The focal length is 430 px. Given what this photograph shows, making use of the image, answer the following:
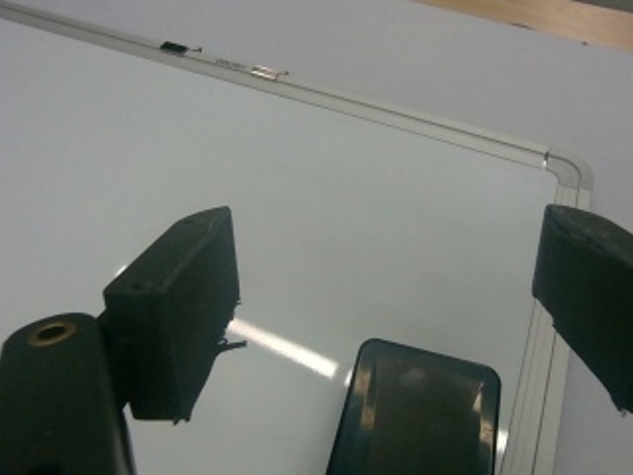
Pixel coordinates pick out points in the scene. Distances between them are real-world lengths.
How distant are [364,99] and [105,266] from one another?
17.4cm

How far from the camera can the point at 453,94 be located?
27.9cm

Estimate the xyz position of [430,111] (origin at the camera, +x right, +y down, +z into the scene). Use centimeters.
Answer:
(7.3, -8.0, 27.0)

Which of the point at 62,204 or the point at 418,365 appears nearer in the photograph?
the point at 418,365

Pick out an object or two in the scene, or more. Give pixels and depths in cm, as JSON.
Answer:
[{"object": "whiteboard", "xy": [264, 70], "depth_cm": 28.6}]

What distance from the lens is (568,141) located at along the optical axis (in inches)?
9.87

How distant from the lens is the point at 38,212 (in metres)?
0.239

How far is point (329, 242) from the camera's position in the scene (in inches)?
8.49

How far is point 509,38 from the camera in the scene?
31.1cm

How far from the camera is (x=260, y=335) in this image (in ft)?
0.626

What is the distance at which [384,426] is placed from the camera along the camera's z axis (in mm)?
137

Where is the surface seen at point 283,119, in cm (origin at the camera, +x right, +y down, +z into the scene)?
(-1.9, -7.2, 26.5)

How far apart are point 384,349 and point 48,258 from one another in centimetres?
17.2

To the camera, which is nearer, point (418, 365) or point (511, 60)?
point (418, 365)

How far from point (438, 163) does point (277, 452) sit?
166 mm

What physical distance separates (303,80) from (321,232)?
0.119 meters

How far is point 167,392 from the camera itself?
0.073 m
